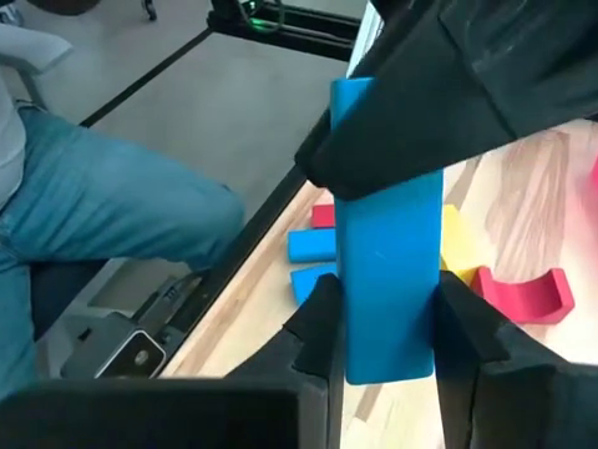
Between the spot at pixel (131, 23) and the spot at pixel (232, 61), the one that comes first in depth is the spot at pixel (232, 61).
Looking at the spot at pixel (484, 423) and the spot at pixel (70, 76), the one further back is the spot at pixel (70, 76).
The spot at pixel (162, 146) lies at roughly 1.77 metres from the camera.
